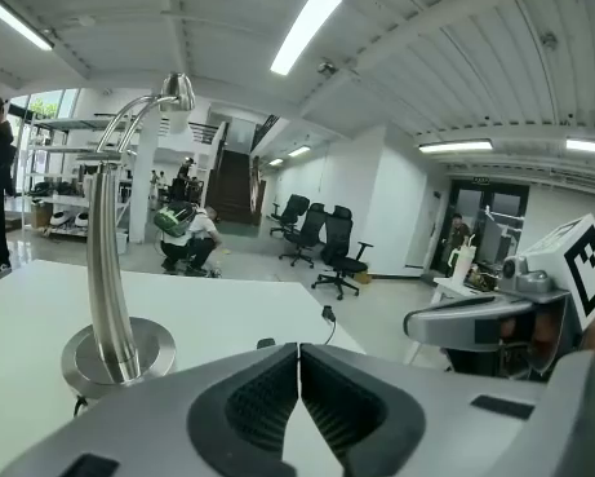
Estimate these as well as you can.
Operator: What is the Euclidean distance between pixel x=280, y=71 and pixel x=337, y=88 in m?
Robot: 0.85 m
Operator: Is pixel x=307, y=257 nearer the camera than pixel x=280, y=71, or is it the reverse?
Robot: pixel x=280, y=71
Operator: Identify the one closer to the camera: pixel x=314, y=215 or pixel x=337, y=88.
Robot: pixel x=337, y=88
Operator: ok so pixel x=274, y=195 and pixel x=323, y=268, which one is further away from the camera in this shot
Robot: pixel x=274, y=195
